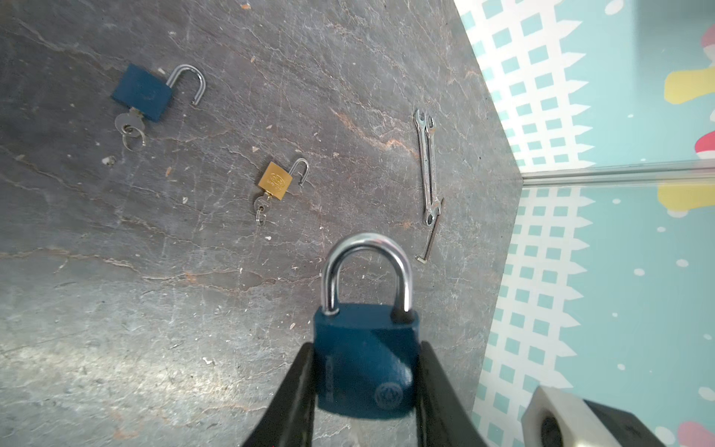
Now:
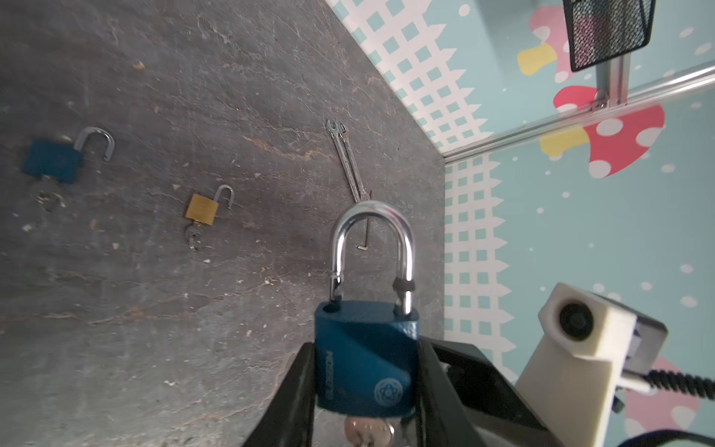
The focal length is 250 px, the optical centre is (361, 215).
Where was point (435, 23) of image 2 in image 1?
[568, 19]
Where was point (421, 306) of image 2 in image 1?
[464, 337]
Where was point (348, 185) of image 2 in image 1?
[422, 187]
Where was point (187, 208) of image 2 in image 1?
[261, 176]
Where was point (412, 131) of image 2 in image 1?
[498, 141]
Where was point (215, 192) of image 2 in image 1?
[292, 164]
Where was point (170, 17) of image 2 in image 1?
out of view
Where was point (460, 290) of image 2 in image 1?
[508, 331]
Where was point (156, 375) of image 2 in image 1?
[196, 349]
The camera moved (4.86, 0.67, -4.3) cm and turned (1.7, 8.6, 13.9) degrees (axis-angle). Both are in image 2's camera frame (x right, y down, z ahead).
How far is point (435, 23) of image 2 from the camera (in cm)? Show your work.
Same point in image 1: (568, 19)
Lens distortion: small, but non-square pixels can throw off triangulation
Estimated depth ≈ 52.9 cm
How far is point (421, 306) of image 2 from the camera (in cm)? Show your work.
Same point in image 1: (464, 337)
Lens distortion: small, but non-square pixels can throw off triangulation
Estimated depth ≈ 58.4 cm
